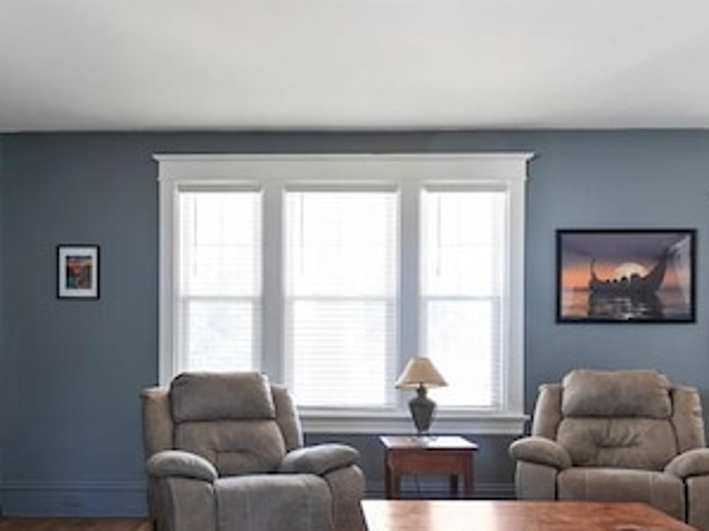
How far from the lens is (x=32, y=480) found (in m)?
4.66

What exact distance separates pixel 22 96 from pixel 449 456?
3.15 meters

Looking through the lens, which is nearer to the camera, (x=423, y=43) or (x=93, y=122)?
(x=423, y=43)

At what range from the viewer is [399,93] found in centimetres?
431

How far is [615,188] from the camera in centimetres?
512

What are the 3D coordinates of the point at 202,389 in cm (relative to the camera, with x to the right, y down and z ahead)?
(-81, 67, 384)

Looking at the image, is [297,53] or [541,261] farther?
[541,261]

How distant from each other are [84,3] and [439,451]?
9.23 ft

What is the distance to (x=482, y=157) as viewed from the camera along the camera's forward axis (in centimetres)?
504

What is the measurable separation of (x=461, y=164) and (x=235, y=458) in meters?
2.46

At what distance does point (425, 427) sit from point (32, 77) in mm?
2957

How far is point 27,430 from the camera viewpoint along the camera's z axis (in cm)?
471

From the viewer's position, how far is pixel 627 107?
4691mm

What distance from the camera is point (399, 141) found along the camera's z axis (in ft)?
16.6

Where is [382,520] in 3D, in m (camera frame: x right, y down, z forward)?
(0.10, 0.96, 2.71)

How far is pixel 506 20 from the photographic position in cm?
338

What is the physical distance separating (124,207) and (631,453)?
11.5 feet

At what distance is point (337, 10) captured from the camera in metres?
3.22

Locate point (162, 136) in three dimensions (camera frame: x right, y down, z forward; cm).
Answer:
(-130, -85, 499)

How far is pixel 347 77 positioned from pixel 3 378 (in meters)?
2.97
